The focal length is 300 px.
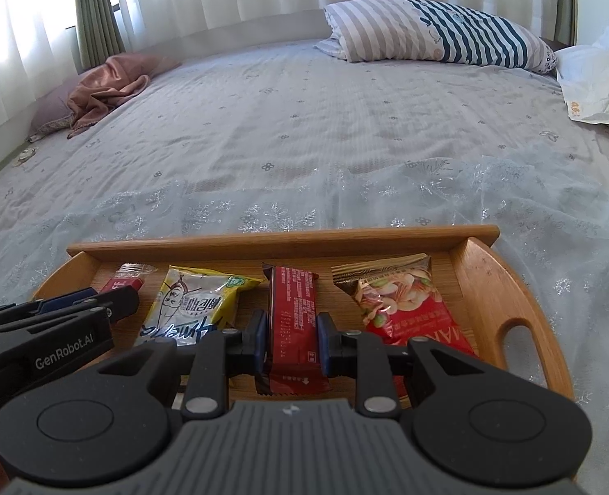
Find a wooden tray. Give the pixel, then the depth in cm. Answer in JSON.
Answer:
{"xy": [279, 242], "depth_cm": 20.8}

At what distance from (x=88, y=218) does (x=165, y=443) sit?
33.8 centimetres

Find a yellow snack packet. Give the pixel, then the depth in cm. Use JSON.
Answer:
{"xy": [197, 304], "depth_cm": 17.1}

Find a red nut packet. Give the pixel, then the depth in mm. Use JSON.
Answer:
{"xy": [398, 302], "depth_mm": 146}

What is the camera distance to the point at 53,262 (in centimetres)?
23.7

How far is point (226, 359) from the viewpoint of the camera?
82mm

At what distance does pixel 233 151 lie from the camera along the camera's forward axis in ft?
1.194

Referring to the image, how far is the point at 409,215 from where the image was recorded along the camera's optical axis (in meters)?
0.245

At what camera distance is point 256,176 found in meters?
0.314

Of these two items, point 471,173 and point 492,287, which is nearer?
point 492,287

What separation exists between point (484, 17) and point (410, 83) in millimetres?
721

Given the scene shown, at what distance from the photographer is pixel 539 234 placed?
0.634 ft

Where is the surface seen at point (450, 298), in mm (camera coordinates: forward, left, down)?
(181, -95, 33)

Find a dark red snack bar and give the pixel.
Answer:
(294,311)

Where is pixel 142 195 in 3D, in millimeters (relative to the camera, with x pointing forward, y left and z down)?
(318, 189, -61)

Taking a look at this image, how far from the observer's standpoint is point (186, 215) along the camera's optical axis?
27.6 centimetres

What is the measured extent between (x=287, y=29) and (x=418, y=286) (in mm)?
1366

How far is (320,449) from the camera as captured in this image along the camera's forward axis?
4.5cm

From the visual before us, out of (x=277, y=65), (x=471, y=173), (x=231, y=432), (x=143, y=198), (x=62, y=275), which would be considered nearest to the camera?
(x=231, y=432)

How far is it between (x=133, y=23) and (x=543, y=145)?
1639 millimetres

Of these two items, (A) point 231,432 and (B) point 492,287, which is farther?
(B) point 492,287
